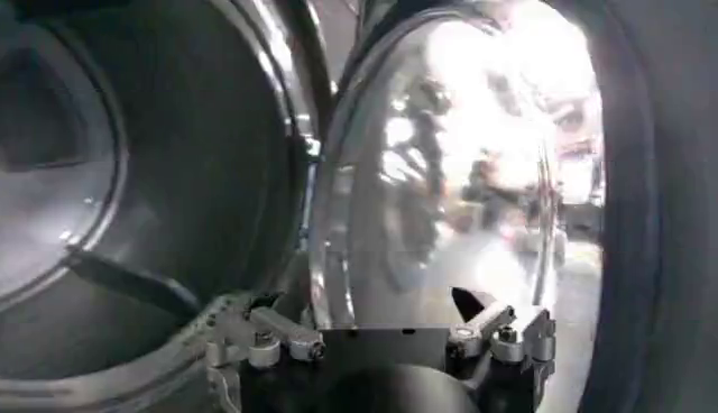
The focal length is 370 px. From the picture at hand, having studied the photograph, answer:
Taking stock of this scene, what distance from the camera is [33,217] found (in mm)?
804

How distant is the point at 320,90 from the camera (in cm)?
52.6

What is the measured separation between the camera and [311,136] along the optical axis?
0.54m

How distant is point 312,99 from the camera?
0.53m

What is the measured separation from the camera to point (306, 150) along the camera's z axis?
0.54 metres

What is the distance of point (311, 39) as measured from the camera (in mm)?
496

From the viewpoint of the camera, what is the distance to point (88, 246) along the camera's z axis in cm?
85.3

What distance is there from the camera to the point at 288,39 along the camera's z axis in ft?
1.60
